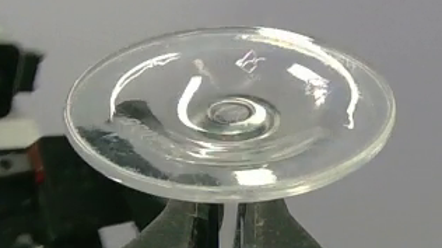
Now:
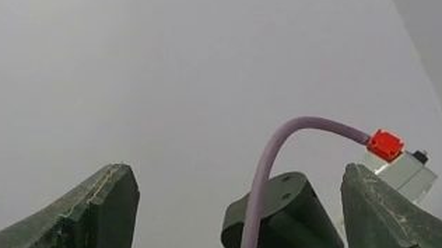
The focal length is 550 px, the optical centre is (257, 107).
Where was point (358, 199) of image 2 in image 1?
on the gripper
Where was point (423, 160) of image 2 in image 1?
moved
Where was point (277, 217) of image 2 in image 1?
moved
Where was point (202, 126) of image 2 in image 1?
hidden
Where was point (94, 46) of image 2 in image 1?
hidden
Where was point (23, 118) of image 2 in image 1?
hidden
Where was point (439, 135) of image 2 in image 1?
out of view
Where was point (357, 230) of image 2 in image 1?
on the gripper
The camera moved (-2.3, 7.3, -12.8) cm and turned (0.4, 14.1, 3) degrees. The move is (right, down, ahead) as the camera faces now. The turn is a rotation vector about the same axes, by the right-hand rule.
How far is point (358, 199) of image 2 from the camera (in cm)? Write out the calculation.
In image 1: it moves with the camera, so can't triangulate
Depth by eye ≈ 12.4 cm
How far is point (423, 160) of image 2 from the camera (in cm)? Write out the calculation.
In image 1: it moved, so can't triangulate
Depth by eye ≈ 31.1 cm
